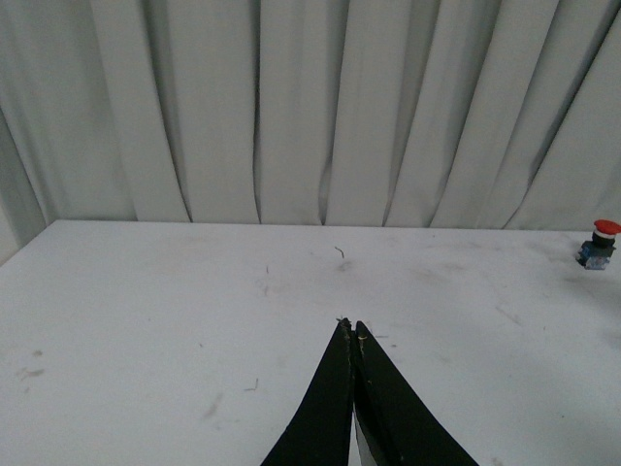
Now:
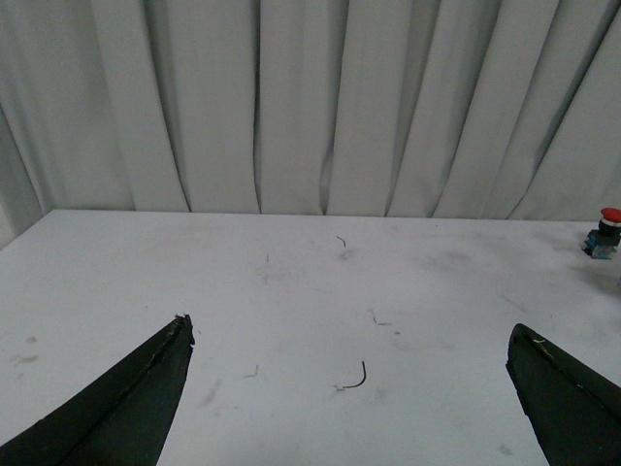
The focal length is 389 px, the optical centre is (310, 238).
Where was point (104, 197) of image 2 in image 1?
[106, 207]
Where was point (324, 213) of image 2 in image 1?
[323, 223]
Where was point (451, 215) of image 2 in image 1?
[448, 224]
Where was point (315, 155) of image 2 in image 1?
[314, 167]
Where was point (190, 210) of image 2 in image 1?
[191, 220]
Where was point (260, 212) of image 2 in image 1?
[260, 222]
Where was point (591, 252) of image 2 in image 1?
[585, 263]
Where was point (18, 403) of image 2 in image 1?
[26, 417]
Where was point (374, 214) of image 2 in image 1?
[372, 224]
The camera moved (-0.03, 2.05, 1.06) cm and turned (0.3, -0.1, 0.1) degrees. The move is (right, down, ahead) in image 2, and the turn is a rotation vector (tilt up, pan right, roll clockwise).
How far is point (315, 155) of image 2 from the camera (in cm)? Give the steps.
In image 1: (314, 167)
Lens distortion: small
Without the rotation = (314, 167) rotated by (-0.3, 0.1, -0.1) degrees = (315, 169)
Parallax in y = 169 - 155 = 14 px
Pixels from centre = 169 - 238 = -69 px
Depth = (focal length * move down - pixels from centre * move ahead) / parallax = (389 * 2.05 - (-69) * 1.06) / 14 = (797.45 - (-73.14)) / 14 = 870.59 / 14 = 62.2 cm
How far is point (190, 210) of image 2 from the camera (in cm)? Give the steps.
In image 1: (191, 220)
Lens distortion: small
Without the rotation = (191, 220) rotated by (-0.3, 0.1, -0.1) degrees = (192, 222)
Parallax in y = 222 - 210 = 12 px
Pixels from centre = 222 - 238 = -16 px
Depth = (focal length * move down - pixels from centre * move ahead) / parallax = (389 * 2.05 - (-16) * 1.06) / 12 = (797.45 - (-16.96)) / 12 = 814.41 / 12 = 67.9 cm
